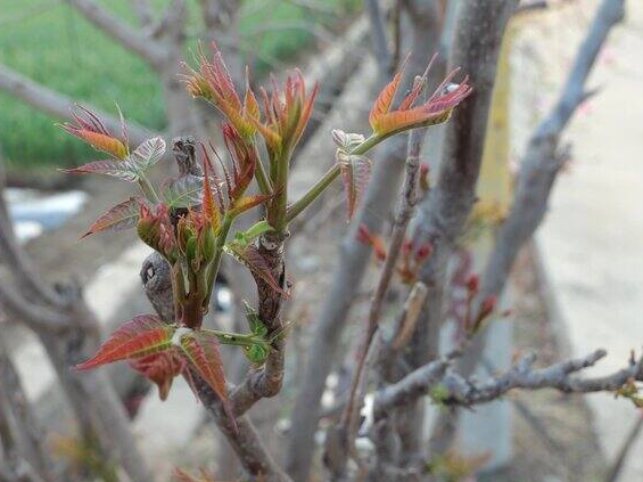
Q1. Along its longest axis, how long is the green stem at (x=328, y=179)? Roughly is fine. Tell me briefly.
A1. I'd put the green stem at (x=328, y=179) at 5 cm.

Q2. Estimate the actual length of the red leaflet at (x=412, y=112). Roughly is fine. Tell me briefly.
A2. Around 4 cm long.

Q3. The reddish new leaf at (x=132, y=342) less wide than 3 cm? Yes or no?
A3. Yes.

